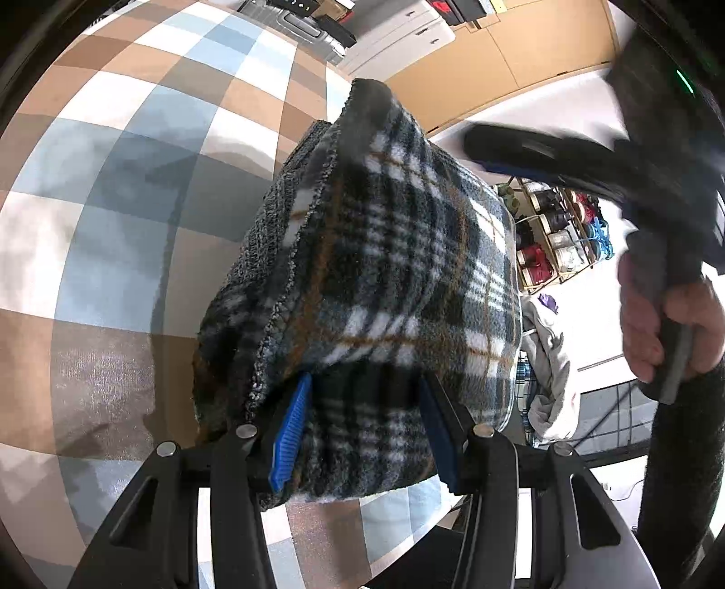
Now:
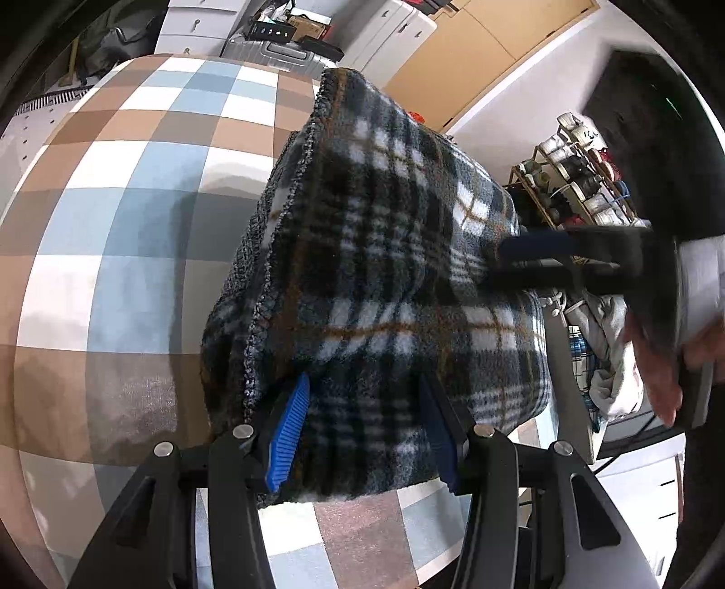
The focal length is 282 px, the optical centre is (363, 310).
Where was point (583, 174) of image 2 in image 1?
[555, 209]
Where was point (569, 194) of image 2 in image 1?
[536, 224]
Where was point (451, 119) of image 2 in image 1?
[435, 128]
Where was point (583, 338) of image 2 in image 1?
[529, 364]
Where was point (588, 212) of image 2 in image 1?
[550, 245]
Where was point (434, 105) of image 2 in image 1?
[423, 111]
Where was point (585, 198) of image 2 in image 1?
[550, 232]
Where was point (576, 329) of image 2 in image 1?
[523, 354]
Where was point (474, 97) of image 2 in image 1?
[465, 112]
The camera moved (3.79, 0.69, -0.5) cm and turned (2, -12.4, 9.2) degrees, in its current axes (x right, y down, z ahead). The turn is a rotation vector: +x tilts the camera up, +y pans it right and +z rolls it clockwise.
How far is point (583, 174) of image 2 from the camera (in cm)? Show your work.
In image 1: (555, 209)
Lens distortion: too large to triangulate
Depth by eye: about 92.0 cm
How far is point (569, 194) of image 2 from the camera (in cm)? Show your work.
In image 1: (536, 224)
Lens distortion: too large to triangulate
Depth by eye: about 103.9 cm
